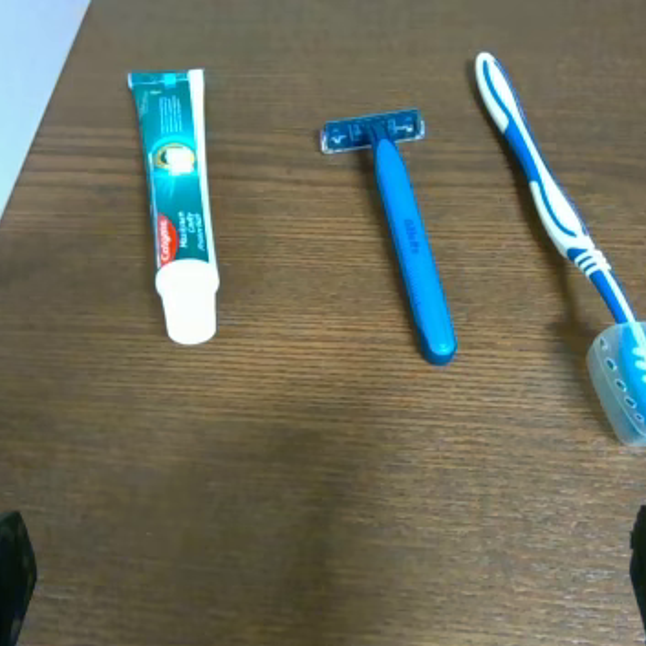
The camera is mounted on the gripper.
To hold on to the toothpaste for as long as possible while panning, which way should the camera go, right or left?

left

Which side edge of the image, right or left, would the toothpaste reach if pushed sideways along the longest route out?

right

